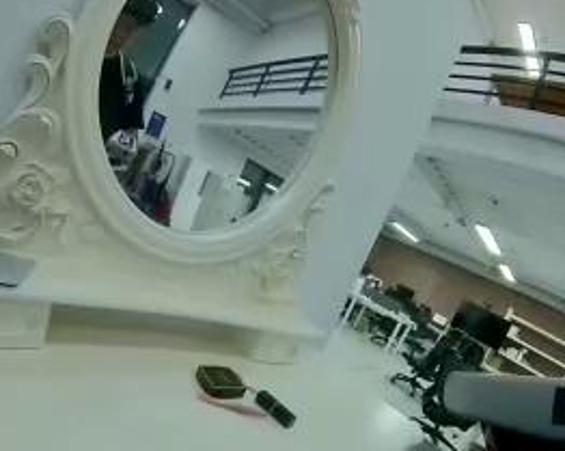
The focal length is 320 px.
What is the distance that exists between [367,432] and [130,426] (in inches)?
16.56

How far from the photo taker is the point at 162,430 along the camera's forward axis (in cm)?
32.2

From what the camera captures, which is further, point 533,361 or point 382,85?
point 533,361

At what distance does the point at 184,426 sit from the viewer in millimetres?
345

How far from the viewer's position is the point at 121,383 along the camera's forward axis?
1.242 feet

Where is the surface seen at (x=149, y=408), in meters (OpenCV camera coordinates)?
(-0.172, 0.223, 0.352)

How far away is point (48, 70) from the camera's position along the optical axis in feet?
1.285

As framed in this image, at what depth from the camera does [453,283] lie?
4.685m

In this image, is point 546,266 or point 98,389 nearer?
point 98,389

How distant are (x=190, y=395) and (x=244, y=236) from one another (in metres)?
0.337

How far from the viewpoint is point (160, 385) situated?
16.28 inches

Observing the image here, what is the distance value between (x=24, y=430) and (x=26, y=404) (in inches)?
1.61

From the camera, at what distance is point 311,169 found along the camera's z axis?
74.7 centimetres

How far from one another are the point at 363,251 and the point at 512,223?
3896 mm

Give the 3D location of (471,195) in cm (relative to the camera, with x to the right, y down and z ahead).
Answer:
(237.7, -47.0, 388.0)

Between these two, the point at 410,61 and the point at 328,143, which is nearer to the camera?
the point at 328,143

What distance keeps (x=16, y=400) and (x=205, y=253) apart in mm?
400

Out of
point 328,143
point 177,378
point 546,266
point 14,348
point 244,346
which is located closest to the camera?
point 14,348

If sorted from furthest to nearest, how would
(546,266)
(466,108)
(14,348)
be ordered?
(546,266), (466,108), (14,348)

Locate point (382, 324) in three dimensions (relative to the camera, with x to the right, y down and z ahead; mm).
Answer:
(1562, 1495, 4733)

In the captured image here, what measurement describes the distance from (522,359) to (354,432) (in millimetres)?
5333

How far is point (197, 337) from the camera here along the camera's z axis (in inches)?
24.68

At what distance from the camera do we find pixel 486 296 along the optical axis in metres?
4.451
